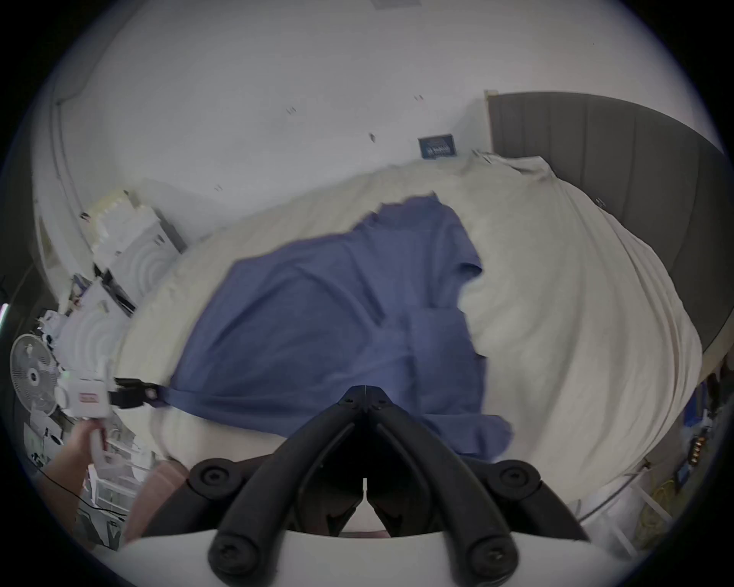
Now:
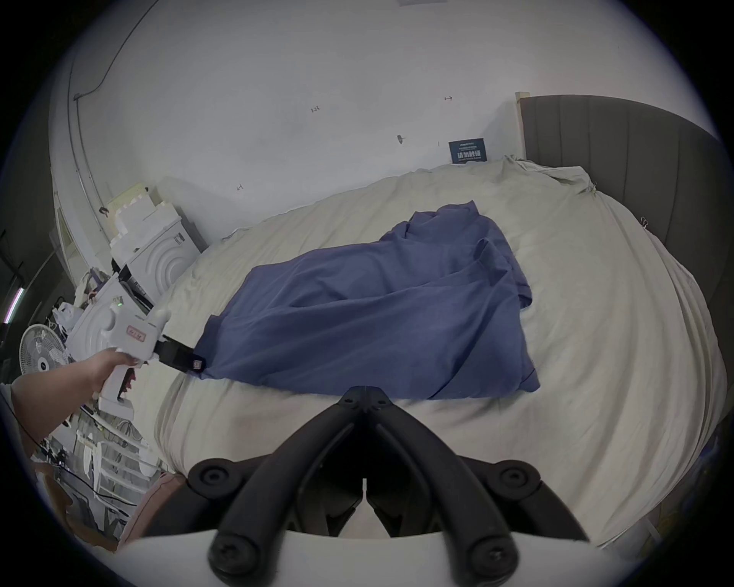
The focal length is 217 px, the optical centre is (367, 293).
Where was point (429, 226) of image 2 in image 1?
[394, 215]
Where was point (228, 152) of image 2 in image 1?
[207, 153]
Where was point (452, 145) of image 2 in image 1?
[422, 141]
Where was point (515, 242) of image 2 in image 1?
[471, 226]
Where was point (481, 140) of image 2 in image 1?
[450, 136]
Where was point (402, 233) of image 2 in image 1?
[370, 223]
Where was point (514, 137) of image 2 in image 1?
[483, 132]
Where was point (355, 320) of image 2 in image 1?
[328, 297]
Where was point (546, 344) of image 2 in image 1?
[496, 307]
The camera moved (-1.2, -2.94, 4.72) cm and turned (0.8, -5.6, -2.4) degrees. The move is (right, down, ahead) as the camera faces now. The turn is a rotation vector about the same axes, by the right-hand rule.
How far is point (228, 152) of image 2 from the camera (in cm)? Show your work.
Same point in image 1: (207, 153)
Lens distortion: too large to triangulate
Depth by eye ≈ 93.6 cm
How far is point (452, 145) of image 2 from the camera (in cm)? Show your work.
Same point in image 1: (422, 141)
Lens distortion: too large to triangulate
Depth by eye ≈ 81.2 cm
